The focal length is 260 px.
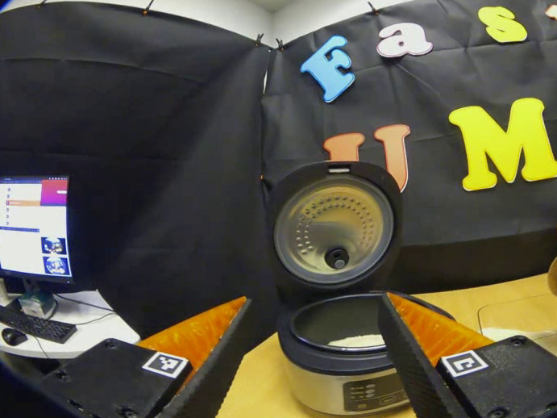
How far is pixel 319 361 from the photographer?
0.24 metres

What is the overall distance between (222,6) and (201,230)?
1.67 m

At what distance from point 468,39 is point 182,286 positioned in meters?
1.43

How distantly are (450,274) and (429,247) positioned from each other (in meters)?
0.13

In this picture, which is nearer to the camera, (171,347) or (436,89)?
(171,347)

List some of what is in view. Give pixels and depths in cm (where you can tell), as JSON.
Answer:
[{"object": "clear container", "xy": [537, 315]}, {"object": "wooden table", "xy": [259, 416]}, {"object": "rice cooker", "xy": [344, 360], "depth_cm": 23.0}, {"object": "monitor", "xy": [17, 226]}]

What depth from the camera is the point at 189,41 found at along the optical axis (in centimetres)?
82.4

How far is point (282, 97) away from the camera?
3.376 feet

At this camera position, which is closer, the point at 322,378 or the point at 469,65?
the point at 322,378

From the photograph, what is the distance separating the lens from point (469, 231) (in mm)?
589

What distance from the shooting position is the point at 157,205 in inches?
32.22

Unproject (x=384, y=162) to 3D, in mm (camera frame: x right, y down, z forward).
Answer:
(343, -171, 772)

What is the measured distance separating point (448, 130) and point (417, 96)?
0.18m

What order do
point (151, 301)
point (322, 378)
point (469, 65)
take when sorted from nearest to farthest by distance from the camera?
point (322, 378)
point (469, 65)
point (151, 301)

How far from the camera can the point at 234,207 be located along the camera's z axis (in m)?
0.97

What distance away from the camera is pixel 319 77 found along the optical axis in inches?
36.57

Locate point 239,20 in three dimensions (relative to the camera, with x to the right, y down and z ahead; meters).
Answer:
(-0.353, -1.477, 1.329)

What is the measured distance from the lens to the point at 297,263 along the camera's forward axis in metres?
0.42
